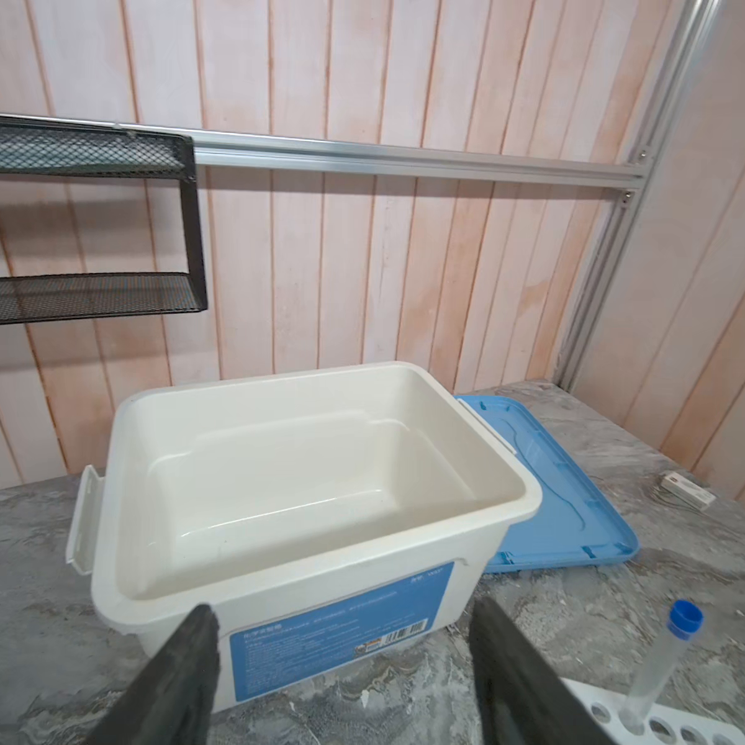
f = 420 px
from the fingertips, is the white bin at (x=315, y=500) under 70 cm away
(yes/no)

yes

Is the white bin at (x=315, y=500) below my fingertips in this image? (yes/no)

no

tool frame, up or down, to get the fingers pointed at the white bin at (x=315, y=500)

down

